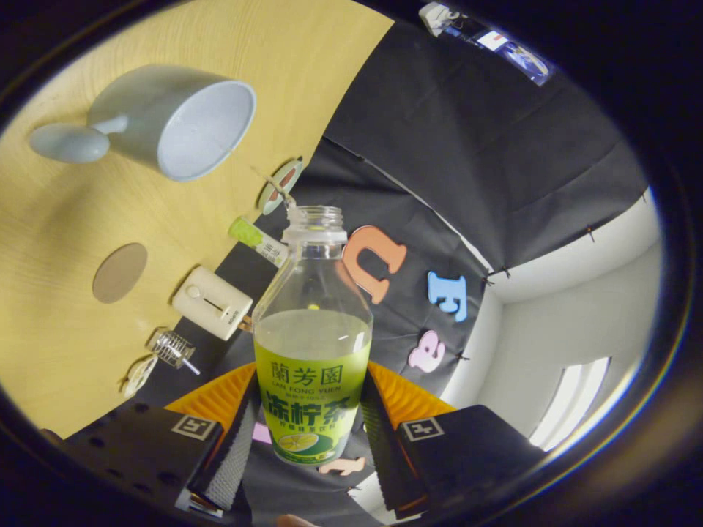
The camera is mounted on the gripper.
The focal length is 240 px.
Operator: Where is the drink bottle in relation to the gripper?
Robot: The bottle is between the gripper's two jaws.
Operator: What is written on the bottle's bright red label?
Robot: The label isn't red but green and yellow-green, and it has Chinese characters along with the words "LAN FONG YUEN".
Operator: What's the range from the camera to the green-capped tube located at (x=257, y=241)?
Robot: Maybe 54.5 centimeters.
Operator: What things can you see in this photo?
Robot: There is a drink bottle held by a gripper, a light blue-grey cup-like container with a handle, a toaster-like cream object, a brown disc, a small item with a green end, and some colourful letter shapes.
